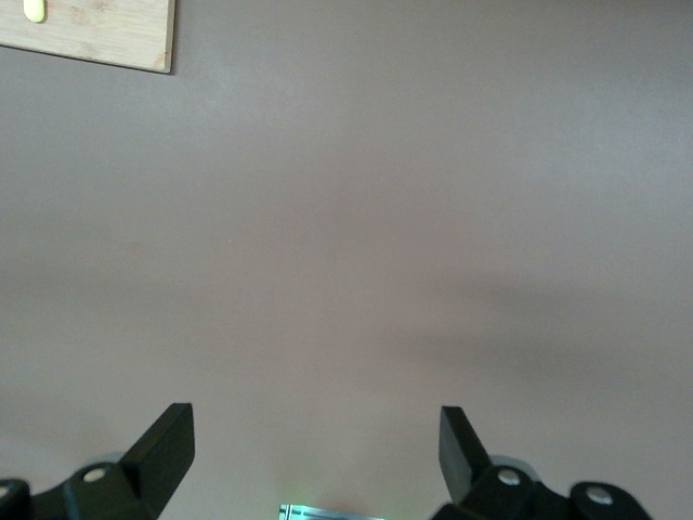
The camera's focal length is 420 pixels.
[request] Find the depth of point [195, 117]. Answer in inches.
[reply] 21.4 in
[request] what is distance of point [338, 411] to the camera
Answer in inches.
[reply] 25.0 in
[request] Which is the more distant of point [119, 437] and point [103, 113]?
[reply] point [119, 437]
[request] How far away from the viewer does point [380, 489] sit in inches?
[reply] 26.2 in
